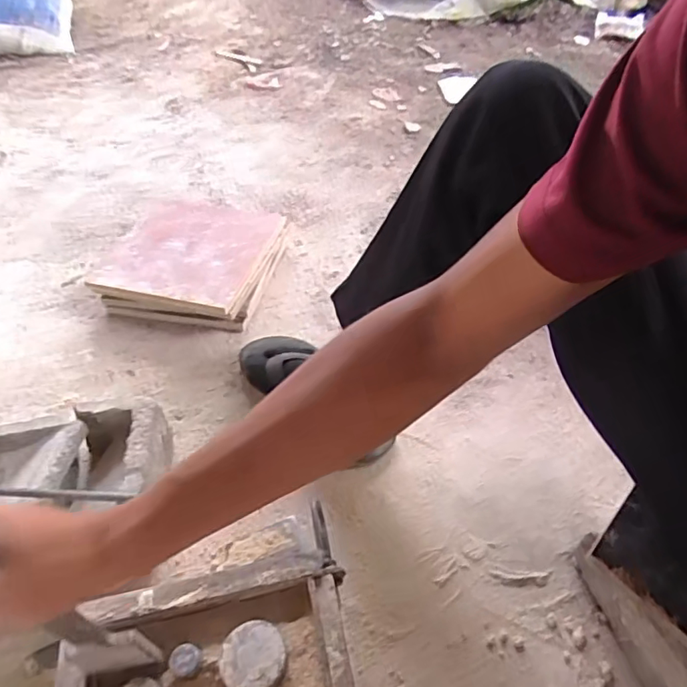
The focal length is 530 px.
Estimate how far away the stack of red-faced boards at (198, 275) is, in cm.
94.4
